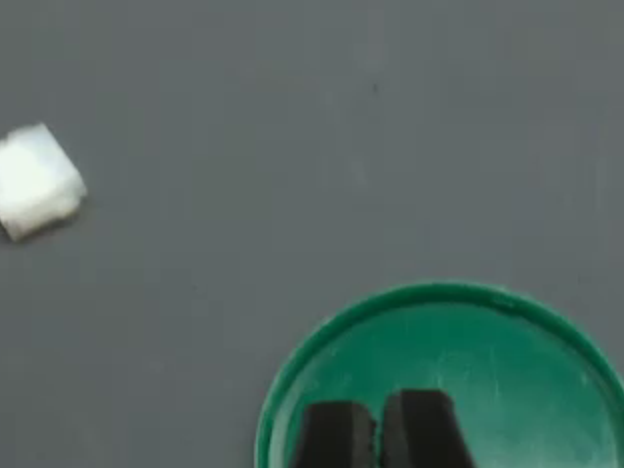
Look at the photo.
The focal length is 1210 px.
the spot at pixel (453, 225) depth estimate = 0.32 m
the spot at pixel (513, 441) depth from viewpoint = 0.28 m
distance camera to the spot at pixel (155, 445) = 0.29 m
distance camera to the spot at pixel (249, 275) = 0.32 m
